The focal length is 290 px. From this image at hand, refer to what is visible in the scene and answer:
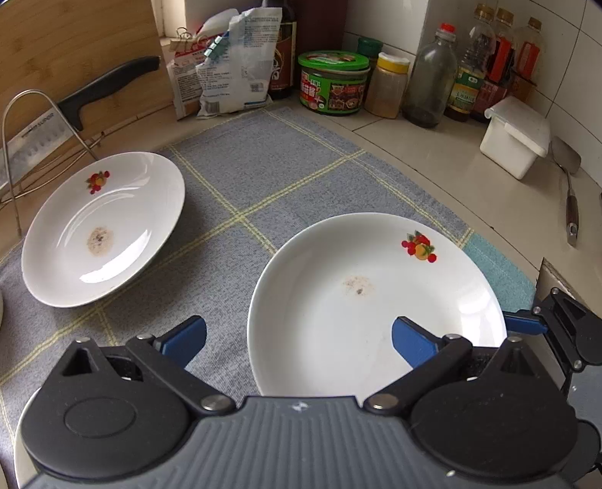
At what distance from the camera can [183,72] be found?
0.321m

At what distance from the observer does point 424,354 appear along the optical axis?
0.101 meters

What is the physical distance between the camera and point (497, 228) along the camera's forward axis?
0.893ft

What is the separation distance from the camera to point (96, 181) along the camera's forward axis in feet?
0.824

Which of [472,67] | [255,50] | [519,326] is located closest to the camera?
[519,326]

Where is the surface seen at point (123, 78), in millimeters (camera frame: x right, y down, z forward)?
(-199, -189, 234)

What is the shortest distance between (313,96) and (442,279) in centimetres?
30.3

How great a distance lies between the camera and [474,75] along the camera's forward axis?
35.7 centimetres

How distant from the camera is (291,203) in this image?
265mm

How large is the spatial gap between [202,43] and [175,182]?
25.6cm

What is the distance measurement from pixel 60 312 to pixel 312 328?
21.8 centimetres

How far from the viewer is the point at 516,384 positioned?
53 millimetres

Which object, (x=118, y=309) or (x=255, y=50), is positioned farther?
(x=255, y=50)

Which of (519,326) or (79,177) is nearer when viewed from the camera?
(519,326)

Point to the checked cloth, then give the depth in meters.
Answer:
(265, 166), 0.298 meters

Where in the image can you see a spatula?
(569,186)

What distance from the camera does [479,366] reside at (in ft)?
0.257

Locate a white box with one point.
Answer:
[513, 136]

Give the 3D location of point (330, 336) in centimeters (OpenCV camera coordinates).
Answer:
(2.0, 6.2, 18.6)

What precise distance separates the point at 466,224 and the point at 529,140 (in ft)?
0.632
